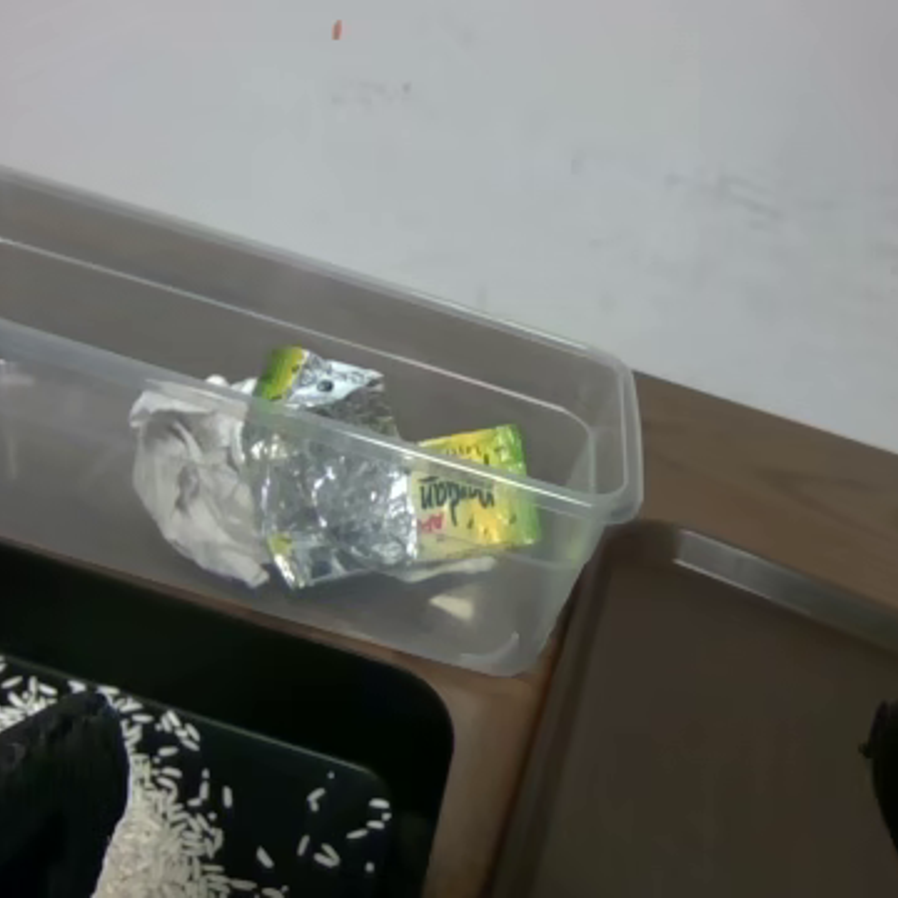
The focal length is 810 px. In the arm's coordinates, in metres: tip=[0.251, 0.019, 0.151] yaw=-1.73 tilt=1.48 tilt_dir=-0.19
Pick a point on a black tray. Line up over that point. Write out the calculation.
Black tray: pixel (318, 719)
Where the gripper would land: below the picture
Offset right in the picture ≈ -0.017 m
Offset up in the picture ≈ 0.120 m
Picture right, in the arm's axes = (cos(yaw), sin(yaw)) = (cos(-1.73), sin(-1.73)) = (-0.159, -0.987)
Picture up, in the arm's axes = (-sin(yaw), cos(yaw)) = (0.987, -0.159)
Move = offset right · picture right + offset up · picture up = -0.017 · (-0.159, -0.987) + 0.120 · (0.987, -0.159) = (0.121, -0.002) m
Goal = tip + move = (0.251, 0.019) + (0.121, -0.002) = (0.372, 0.017) m
Length of the move = √(0.121² + (-0.002)²) = 0.121 m
Lined up to begin with (within 0.02 m)? 0.121 ≥ 0.02, so no
